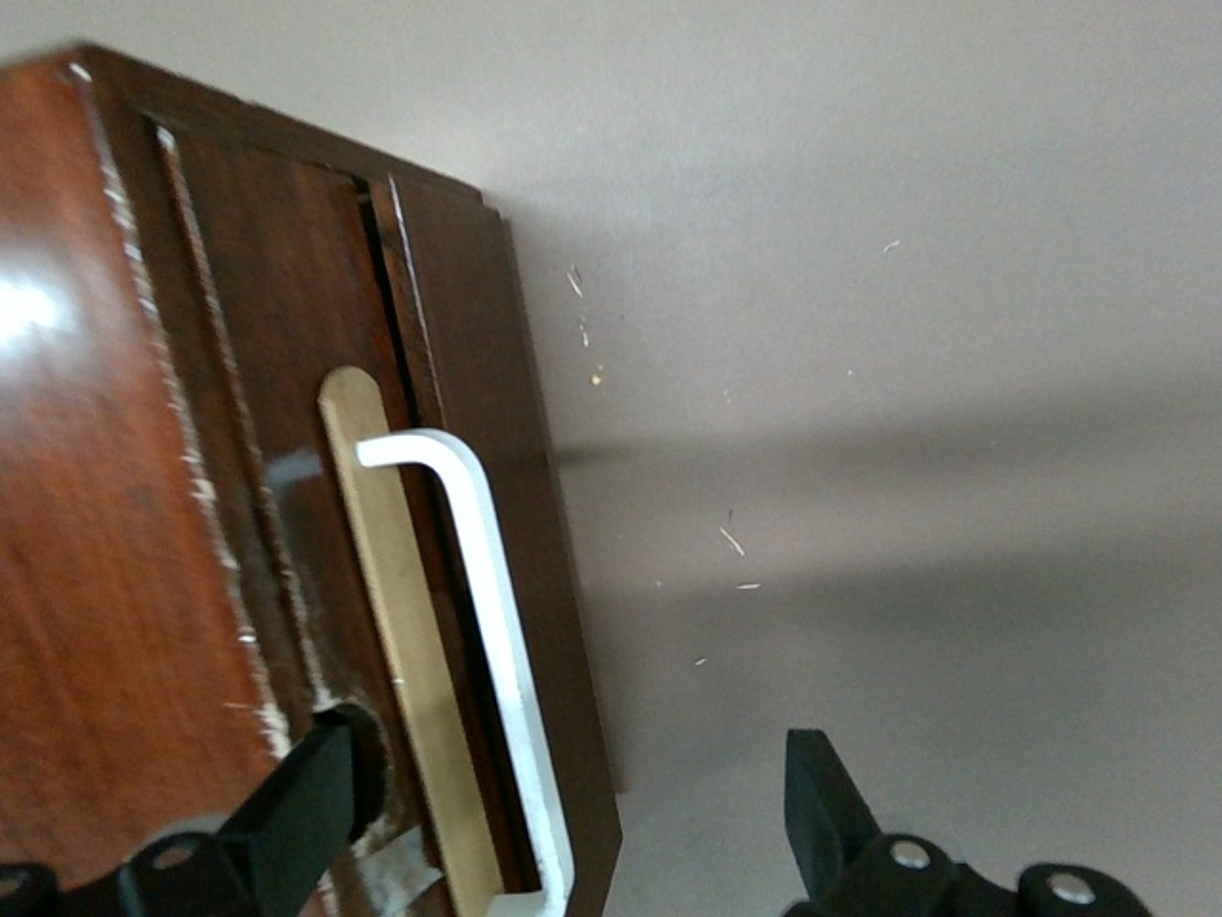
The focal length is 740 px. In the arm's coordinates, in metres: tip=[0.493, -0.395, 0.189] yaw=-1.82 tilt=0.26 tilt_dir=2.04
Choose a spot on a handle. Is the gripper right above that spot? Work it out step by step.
Handle: pixel (434, 449)
Going straight down, the gripper lands at: (676, 489)
Gap right in the image ≈ -0.047 m
Gap up in the image ≈ 0.056 m
Image right, in the arm's axes = (cos(yaw), sin(yaw)) = (cos(-1.82), sin(-1.82)) = (-0.247, -0.969)
Image up, in the arm's axes = (-sin(yaw), cos(yaw)) = (0.969, -0.247)
Move = gap right * image right + gap up * image up = -0.047 * (-0.247, -0.969) + 0.056 * (0.969, -0.247) = (0.066, 0.032) m
Goal = tip + move = (0.493, -0.395) + (0.066, 0.032) = (0.559, -0.363) m
Distance to move = sqrt(0.066^2 + 0.032^2) = 0.073 m
Lined up (within 0.02 m)? 0.073 >= 0.02, so no
